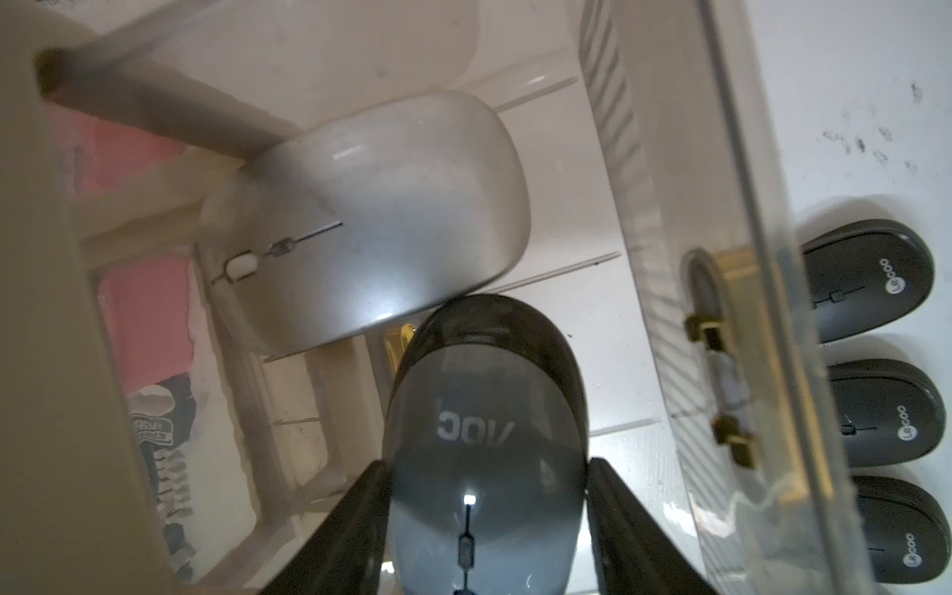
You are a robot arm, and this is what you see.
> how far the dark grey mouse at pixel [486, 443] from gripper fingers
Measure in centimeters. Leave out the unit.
1.8
